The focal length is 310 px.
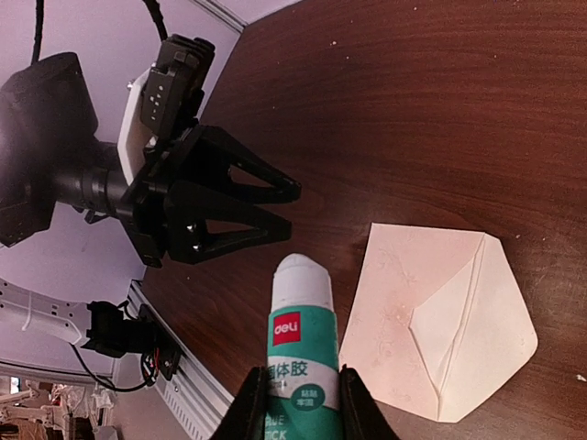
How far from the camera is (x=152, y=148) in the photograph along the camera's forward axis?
0.599 feet

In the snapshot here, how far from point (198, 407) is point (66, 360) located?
0.454 metres

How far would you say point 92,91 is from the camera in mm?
536

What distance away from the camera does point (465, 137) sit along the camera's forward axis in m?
0.258

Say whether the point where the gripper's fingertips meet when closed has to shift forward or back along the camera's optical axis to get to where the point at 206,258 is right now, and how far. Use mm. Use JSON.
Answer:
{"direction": "forward", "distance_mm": 118}

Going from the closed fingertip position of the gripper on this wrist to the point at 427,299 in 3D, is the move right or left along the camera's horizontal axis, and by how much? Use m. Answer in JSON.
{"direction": "right", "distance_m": 0.109}

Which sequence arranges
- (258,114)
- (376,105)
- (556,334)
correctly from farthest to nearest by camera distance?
1. (258,114)
2. (376,105)
3. (556,334)

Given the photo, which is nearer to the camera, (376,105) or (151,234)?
(151,234)

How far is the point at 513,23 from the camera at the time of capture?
241 millimetres

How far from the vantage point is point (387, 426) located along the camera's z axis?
0.058 m

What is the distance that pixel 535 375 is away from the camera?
0.163 m

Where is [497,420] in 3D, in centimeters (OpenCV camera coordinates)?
(15.3, 15.5, 16.9)

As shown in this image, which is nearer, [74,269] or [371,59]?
[371,59]

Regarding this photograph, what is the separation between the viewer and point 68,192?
0.639 feet

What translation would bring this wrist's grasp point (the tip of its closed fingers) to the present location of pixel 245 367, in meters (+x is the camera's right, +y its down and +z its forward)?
(-0.067, 0.133, 0.265)

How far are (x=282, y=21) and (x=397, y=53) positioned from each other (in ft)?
1.153

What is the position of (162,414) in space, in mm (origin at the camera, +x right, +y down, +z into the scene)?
(-243, 354, 447)

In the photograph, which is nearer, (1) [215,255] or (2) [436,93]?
(1) [215,255]

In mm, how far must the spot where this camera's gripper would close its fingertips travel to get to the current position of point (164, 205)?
125

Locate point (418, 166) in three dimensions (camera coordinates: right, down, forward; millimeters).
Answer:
(118, -50, 286)

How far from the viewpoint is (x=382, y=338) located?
0.846 feet

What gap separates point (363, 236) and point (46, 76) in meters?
0.299

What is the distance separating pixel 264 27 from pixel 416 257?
61.4 cm

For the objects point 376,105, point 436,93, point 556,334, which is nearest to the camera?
point 556,334

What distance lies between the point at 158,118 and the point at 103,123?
1.878ft

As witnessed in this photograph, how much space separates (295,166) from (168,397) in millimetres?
443

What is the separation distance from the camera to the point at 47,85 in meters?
0.136
